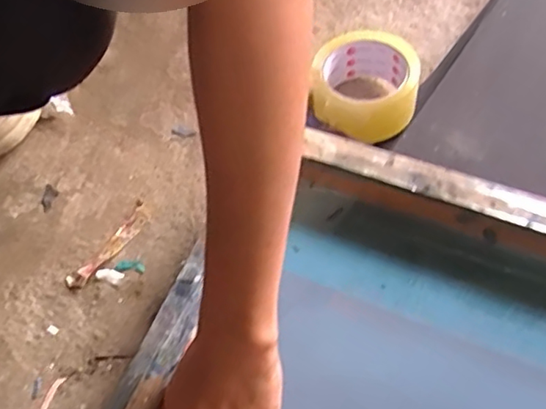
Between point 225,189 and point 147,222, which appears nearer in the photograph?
point 225,189

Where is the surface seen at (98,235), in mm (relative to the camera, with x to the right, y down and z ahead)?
(-154, 28, 509)

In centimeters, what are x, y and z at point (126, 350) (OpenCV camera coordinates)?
(-12.0, 12.0, 47.1)

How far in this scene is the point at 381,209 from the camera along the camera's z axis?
18.43 inches

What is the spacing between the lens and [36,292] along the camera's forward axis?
1.600 feet

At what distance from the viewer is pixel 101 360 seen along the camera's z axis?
46.8 cm

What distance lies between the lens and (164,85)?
579 millimetres

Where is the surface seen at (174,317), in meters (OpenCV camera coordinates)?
(-0.068, 0.078, 0.396)

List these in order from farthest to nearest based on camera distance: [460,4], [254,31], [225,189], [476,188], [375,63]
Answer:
[460,4]
[375,63]
[476,188]
[225,189]
[254,31]

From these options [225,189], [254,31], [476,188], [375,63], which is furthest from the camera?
[375,63]

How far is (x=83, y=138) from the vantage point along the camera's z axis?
21.70 inches

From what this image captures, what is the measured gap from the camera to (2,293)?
483 mm

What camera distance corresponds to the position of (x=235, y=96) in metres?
0.282

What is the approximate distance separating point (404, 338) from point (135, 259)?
0.235 metres

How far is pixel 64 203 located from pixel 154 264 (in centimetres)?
10.2

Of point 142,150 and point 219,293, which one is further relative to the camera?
point 142,150

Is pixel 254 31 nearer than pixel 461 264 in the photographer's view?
Yes

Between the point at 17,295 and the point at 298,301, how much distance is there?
0.239m

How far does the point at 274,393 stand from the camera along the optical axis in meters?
0.347

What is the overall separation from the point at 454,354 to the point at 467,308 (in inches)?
1.41

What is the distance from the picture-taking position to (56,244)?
19.83 inches

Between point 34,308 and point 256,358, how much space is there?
0.246 m
